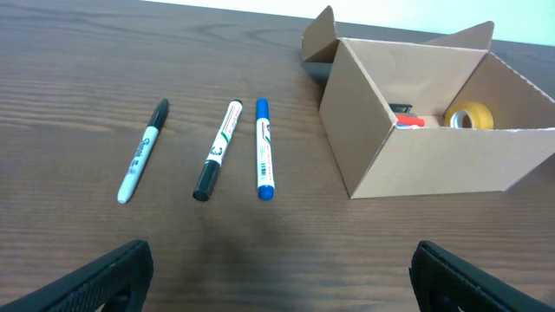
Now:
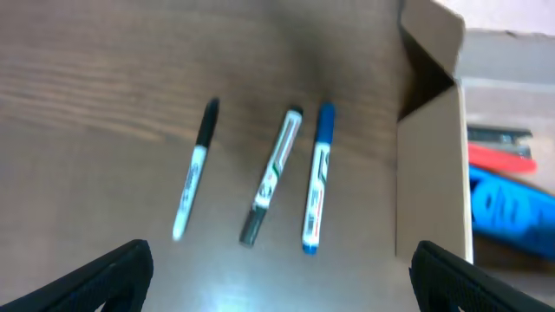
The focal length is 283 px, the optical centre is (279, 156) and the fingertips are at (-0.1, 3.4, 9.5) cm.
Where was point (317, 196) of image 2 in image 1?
[265, 150]
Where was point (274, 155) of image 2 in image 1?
[221, 127]
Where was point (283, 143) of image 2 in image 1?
[227, 119]
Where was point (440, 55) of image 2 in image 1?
[325, 38]
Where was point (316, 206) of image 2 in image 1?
[265, 157]
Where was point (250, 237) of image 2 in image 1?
[207, 186]
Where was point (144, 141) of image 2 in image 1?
[93, 132]
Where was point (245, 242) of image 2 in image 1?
[202, 190]
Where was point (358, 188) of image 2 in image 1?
[299, 152]
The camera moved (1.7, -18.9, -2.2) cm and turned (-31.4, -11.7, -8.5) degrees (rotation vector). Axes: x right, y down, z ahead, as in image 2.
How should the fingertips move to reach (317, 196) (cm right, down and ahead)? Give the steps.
In image 1: (265, 150)
Lens distortion: small
Without the rotation = (265, 150) rotated by (31.4, 11.7, 8.5) degrees = (342, -24)
Shift in y = -24 - 196 = -220 px
Pixels from centre = -24 - 156 = -180 px
Depth = (focal length * move down - pixels from centre * move ahead) / shift = (283 * (-18.9) - (-180) * (-2.2)) / (-220) = (-5348.7 - 396) / (-220) = -5744.7 / (-220) = 26.1 cm
Right of the camera = (x - centre x) * depth / focal length = (317 - 279) * 26.1 / 283 = 3.5 cm
Down from the camera = (y - centre y) * depth / focal length = (196 - 156) * 26.1 / 283 = 3.7 cm
Offset = (right, down, depth) - fingertips = (3.5, 3.7, 26.1) - (-0.1, 3.4, 9.5) = (3.6, 0.3, 16.6) cm
If I closed now, would that point be between the fingertips? no
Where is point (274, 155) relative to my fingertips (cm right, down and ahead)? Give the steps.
In image 1: (221, 127)
Lens distortion: small
Without the rotation = (221, 127) rotated by (31.4, 11.7, 8.5) degrees = (294, -63)
Shift in y = -63 - 155 = -218 px
Pixels from centre = -63 - 156 = -219 px
Depth = (focal length * move down - pixels from centre * move ahead) / shift = (283 * (-18.9) - (-219) * (-2.2)) / (-218) = (-5348.7 - 481.8) / (-218) = -5830.5 / (-218) = 26.7 cm
Right of the camera = (x - centre x) * depth / focal length = (274 - 279) * 26.7 / 283 = -0.5 cm
Down from the camera = (y - centre y) * depth / focal length = (155 - 156) * 26.7 / 283 = -0.1 cm
Offset = (right, down, depth) - fingertips = (-0.5, -0.1, 26.7) - (-0.1, 3.4, 9.5) = (-0.4, -3.5, 17.2) cm
If I closed now, would that point be between the fingertips? no
